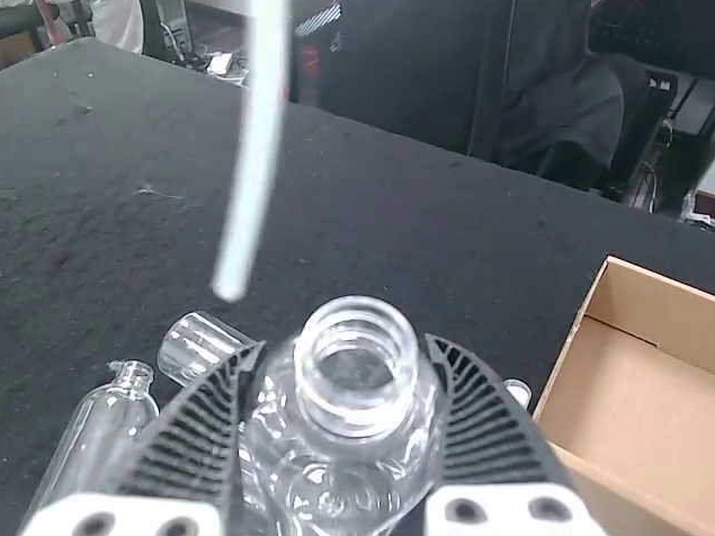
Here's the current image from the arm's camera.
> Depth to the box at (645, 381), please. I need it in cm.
30 centimetres
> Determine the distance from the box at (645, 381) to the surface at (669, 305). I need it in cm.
5 centimetres
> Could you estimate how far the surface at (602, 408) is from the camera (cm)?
29 centimetres
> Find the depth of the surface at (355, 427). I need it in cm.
10 centimetres
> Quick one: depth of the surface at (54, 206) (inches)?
16 inches
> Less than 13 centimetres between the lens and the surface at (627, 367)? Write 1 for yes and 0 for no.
0
